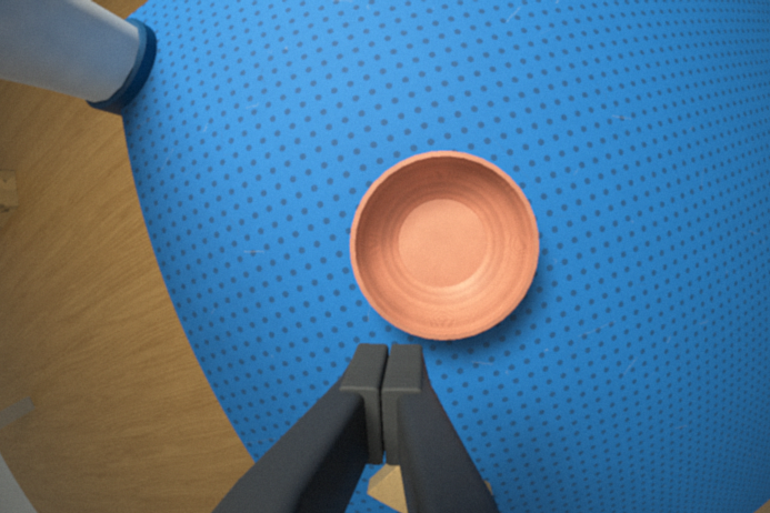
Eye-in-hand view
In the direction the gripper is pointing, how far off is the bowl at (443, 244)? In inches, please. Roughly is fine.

~5in

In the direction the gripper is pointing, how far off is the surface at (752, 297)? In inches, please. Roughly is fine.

~6in

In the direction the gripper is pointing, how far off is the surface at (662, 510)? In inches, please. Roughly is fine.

~5in

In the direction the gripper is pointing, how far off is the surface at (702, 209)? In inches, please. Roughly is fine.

~6in

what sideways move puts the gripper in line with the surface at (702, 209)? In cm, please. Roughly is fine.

right: 25cm

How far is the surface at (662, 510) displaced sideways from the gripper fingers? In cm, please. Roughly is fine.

right: 29cm

